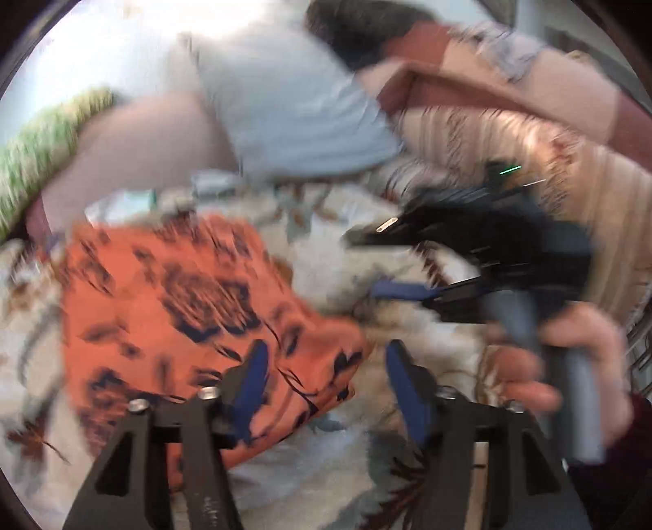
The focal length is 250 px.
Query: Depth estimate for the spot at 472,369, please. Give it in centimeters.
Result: 23.1 centimeters.
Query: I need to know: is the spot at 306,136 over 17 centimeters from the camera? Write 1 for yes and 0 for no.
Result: 1
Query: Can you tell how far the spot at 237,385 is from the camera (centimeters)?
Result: 8.3 centimeters.
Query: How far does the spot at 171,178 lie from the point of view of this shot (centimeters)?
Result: 38.1 centimeters.
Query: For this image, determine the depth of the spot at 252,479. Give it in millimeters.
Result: 137 millimeters.
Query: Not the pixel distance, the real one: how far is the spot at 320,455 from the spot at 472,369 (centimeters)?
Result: 18.6 centimeters.
